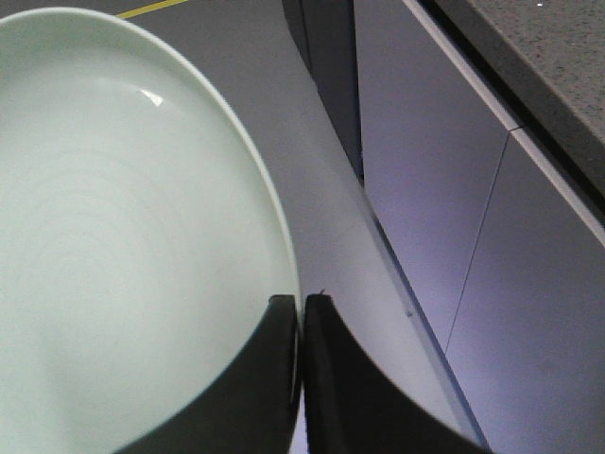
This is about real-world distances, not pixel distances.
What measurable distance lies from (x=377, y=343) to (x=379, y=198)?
1.121 ft

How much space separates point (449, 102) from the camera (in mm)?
550

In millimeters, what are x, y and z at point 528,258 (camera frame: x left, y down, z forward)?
(-235, 50, 481)

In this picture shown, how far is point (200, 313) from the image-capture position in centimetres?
14.7

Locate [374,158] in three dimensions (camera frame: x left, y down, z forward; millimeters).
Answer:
(-159, -112, 996)

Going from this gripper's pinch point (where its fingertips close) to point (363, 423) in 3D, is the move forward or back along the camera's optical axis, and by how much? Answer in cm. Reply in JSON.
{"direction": "back", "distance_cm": 5.6}

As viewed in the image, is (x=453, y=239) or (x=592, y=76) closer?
(x=592, y=76)

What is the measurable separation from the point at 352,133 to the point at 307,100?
1.678 feet

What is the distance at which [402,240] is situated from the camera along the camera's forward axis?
98.5 cm

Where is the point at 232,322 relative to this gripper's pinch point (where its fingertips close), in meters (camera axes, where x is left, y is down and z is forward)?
(0.021, 0.004, 0.023)

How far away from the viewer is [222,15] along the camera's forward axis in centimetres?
221.4

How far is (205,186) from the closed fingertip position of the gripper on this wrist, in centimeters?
5.7

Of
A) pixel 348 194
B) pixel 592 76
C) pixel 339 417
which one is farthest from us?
pixel 348 194

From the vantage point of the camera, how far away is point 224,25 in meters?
2.156

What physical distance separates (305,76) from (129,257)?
68.26 inches

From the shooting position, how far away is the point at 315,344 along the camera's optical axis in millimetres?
92

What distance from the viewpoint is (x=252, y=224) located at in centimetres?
14.6

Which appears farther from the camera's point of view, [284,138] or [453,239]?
[284,138]

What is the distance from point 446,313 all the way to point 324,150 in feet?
2.686

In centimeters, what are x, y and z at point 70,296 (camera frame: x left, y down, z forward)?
(7.8, 2.9, 15.8)

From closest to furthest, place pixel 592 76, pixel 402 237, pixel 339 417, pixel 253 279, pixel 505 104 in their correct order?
pixel 339 417 < pixel 253 279 < pixel 592 76 < pixel 505 104 < pixel 402 237

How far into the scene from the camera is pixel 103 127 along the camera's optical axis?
0.161m

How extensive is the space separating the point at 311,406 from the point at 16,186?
13.6 cm

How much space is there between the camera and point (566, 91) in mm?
364

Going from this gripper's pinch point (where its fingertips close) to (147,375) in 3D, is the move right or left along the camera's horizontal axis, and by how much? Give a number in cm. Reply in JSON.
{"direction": "left", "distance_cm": 4.8}

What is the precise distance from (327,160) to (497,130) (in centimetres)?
104.7

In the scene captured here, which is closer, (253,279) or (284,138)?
(253,279)
